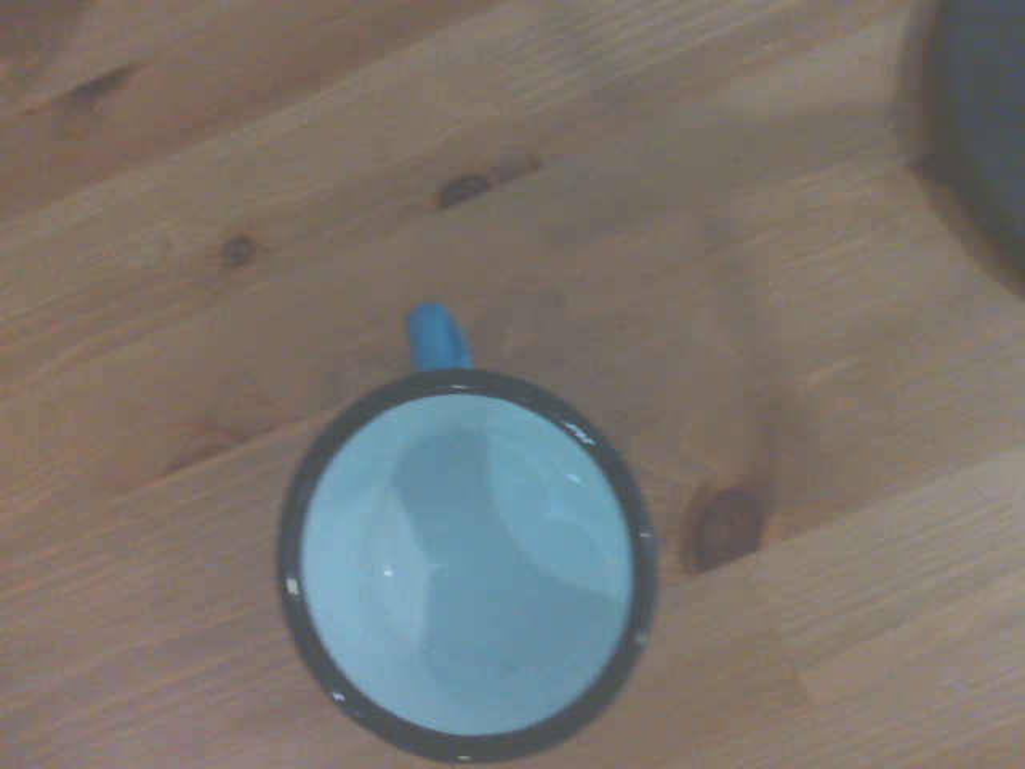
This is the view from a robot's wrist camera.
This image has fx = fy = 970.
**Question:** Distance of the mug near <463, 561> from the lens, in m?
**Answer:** 0.306 metres.

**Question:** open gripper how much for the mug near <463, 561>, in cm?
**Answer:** 9.2 centimetres.

